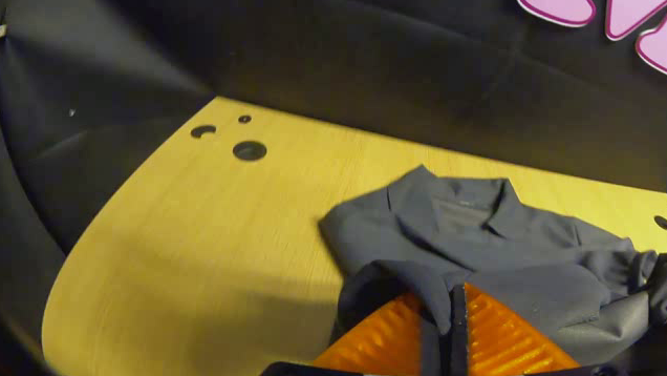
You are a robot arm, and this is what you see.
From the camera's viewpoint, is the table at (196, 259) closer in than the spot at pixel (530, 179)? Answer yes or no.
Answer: yes
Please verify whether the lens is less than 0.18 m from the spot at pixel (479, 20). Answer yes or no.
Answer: no
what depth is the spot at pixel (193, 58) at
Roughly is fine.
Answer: 0.52 m
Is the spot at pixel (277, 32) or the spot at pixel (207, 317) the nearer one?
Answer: the spot at pixel (207, 317)
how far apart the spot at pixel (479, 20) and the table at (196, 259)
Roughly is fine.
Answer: 0.47 m
